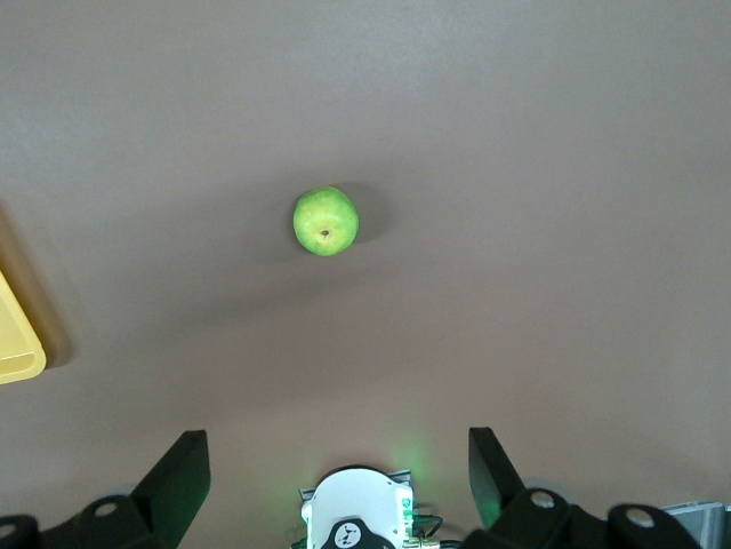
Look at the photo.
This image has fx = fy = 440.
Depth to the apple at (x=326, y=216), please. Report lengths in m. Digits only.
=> 0.496
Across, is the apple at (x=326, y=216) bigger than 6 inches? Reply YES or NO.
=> NO
